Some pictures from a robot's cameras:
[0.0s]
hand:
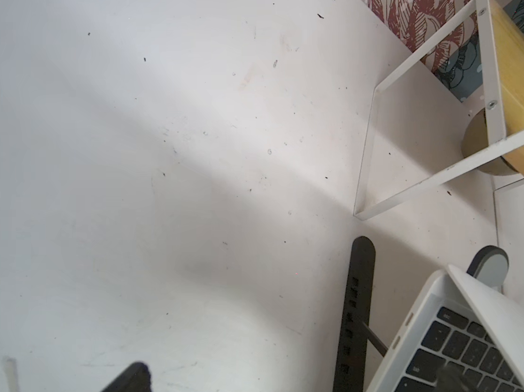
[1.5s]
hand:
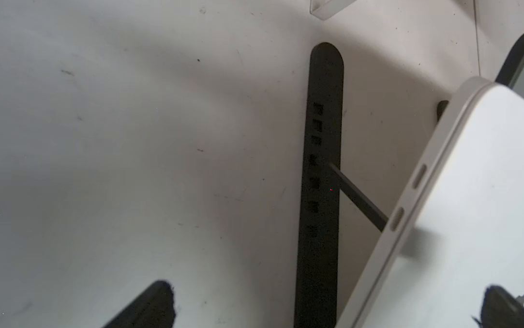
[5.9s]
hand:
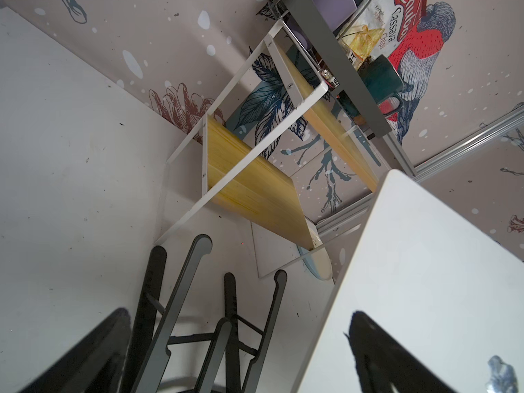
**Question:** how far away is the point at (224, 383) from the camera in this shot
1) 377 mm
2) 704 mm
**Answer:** 1) 377 mm

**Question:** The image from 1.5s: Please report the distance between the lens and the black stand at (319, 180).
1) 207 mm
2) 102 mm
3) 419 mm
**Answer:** 1) 207 mm

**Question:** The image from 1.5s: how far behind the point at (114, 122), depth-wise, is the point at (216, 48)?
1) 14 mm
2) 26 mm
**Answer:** 2) 26 mm

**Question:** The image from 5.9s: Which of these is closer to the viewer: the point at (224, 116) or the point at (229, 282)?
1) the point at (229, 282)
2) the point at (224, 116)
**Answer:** 1) the point at (229, 282)

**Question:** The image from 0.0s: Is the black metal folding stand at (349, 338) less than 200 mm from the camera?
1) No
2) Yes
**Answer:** 1) No

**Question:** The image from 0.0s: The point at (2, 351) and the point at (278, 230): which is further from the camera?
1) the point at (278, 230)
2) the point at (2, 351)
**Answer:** 1) the point at (278, 230)

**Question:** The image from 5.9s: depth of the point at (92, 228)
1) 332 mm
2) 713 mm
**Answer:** 1) 332 mm

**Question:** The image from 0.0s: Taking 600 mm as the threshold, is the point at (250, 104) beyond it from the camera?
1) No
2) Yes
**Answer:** 1) No

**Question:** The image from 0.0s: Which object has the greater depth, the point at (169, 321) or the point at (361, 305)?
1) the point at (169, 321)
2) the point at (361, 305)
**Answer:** 2) the point at (361, 305)

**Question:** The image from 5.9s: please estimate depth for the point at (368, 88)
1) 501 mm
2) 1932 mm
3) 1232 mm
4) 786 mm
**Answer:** 1) 501 mm

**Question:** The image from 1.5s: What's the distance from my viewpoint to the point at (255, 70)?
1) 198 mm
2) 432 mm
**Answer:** 1) 198 mm

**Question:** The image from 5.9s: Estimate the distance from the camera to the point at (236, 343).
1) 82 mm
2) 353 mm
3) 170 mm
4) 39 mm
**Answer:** 2) 353 mm

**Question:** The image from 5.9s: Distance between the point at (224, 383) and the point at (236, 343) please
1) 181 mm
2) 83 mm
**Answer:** 2) 83 mm

